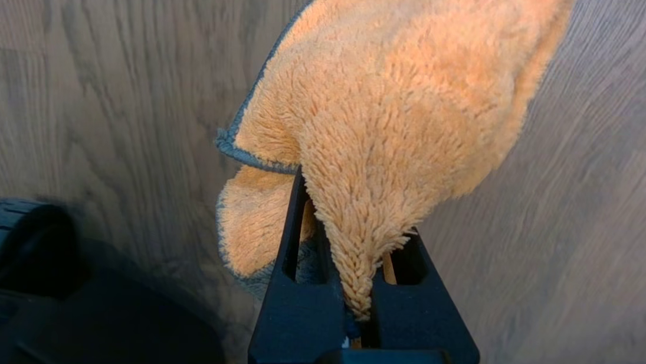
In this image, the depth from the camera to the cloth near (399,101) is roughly 8.6 cm.
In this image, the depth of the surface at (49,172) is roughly 44.8 cm.
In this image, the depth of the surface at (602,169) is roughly 42.1 cm.
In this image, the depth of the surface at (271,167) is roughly 12.5 cm.
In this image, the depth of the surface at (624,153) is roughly 41.2 cm.
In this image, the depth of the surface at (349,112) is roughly 9.0 cm.
